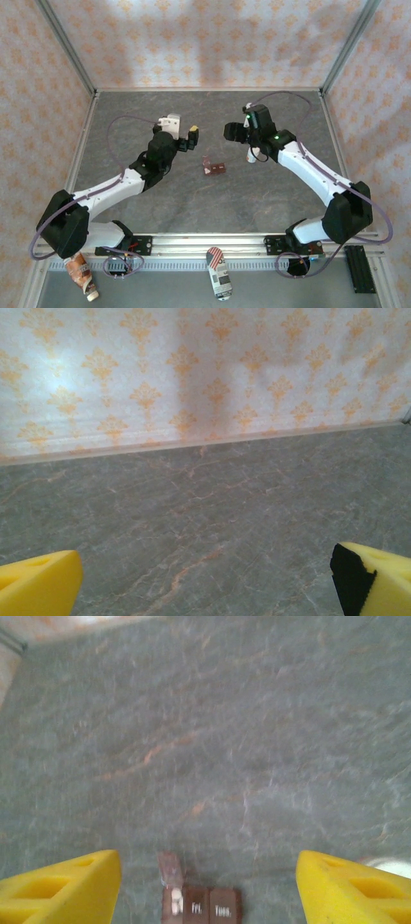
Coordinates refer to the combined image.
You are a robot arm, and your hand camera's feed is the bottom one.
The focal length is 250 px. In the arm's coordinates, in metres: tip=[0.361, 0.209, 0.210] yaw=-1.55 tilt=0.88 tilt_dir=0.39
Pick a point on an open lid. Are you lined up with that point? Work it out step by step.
Open lid: at (168, 862)
Going straight down, the gripper lands at: (283, 859)
Error right in the image ≈ -0.114 m
Error up in the image ≈ -0.003 m
Image right, in the arm's axes = (cos(yaw), sin(yaw)) = (cos(-1.55), sin(-1.55)) = (0.021, -1.000)
Image up, in the arm's axes = (-sin(yaw), cos(yaw)) = (1.000, 0.021)
Move = error right × image right + error up × image up = -0.114 × (0.021, -1.000) + (-0.003) × (1.000, 0.021) = (-0.005, 0.114) m
Goal = tip + move = (0.361, 0.209) + (-0.005, 0.114) = (0.356, 0.323) m
Distance to move = √((-0.005)² + 0.114²) = 0.114 m
Lined up (within 0.02 m)? 0.114 ≥ 0.02, so no
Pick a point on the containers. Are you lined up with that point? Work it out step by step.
Containers: at (200, 906)
Going straight down, the gripper lands at: (283, 859)
Error right in the image ≈ -0.082 m
Error up in the image ≈ -0.045 m
Image right, in the arm's axes = (cos(yaw), sin(yaw)) = (cos(-1.55), sin(-1.55)) = (0.021, -1.000)
Image up, in the arm's axes = (-sin(yaw), cos(yaw)) = (1.000, 0.021)
Move = error right × image right + error up × image up = -0.082 × (0.021, -1.000) + (-0.045) × (1.000, 0.021) = (-0.047, 0.081) m
Goal = tip + move = (0.361, 0.209) + (-0.047, 0.081) = (0.314, 0.290) m
Distance to move = √((-0.047)² + 0.081²) = 0.094 m
Lined up (within 0.02 m)? 0.094 ≥ 0.02, so no
